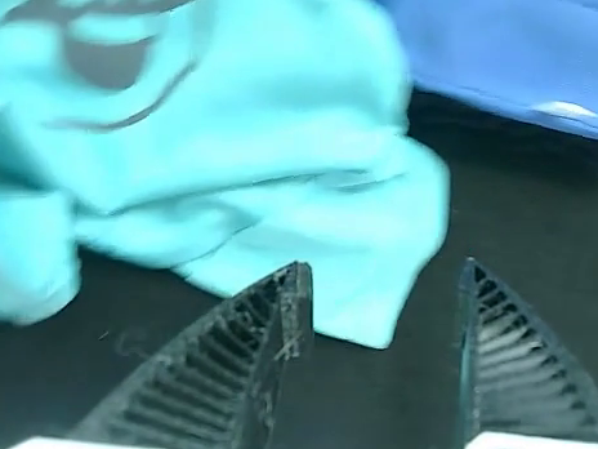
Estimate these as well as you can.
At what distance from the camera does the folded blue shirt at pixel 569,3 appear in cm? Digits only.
22.8
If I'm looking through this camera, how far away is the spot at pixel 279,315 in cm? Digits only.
11.8
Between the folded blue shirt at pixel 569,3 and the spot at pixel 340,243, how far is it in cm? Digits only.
14.6
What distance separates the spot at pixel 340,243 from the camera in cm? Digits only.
29.0
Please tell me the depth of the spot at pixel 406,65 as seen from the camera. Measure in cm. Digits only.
23.4
